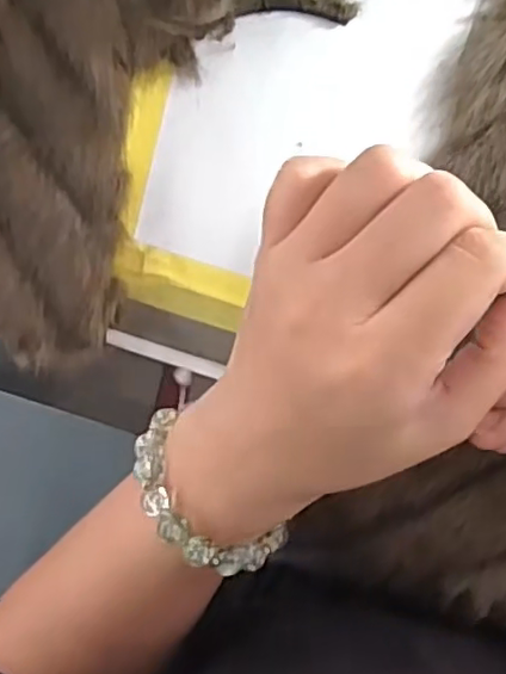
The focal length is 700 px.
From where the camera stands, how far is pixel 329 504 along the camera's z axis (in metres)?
0.281

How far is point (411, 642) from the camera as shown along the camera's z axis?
0.977ft

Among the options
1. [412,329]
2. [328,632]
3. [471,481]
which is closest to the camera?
[412,329]

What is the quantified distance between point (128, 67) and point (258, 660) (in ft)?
0.780

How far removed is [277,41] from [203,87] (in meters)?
0.035

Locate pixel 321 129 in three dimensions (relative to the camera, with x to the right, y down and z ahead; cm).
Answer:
(2.9, -8.4, 27.7)

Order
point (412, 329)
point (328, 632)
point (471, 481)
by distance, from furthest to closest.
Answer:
1. point (328, 632)
2. point (471, 481)
3. point (412, 329)

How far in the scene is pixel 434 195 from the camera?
162 millimetres

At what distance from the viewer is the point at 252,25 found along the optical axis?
0.910ft

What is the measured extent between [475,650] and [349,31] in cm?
26.3

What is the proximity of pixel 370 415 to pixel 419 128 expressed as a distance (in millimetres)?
141

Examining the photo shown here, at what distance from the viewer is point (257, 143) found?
0.286 m

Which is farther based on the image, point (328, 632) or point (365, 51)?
point (328, 632)

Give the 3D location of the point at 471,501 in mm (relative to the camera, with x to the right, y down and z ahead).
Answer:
(88, 65, 267)

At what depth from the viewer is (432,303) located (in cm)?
16.1

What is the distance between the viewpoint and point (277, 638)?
0.301m

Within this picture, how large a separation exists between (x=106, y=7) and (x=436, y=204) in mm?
177

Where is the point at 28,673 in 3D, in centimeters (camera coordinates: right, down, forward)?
(-8.0, 12.6, 29.0)

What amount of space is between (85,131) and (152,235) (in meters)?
0.048

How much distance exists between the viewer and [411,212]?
0.164 m

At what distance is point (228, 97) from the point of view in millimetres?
285

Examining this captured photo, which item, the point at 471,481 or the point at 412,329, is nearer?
the point at 412,329

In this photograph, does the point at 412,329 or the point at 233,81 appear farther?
the point at 233,81
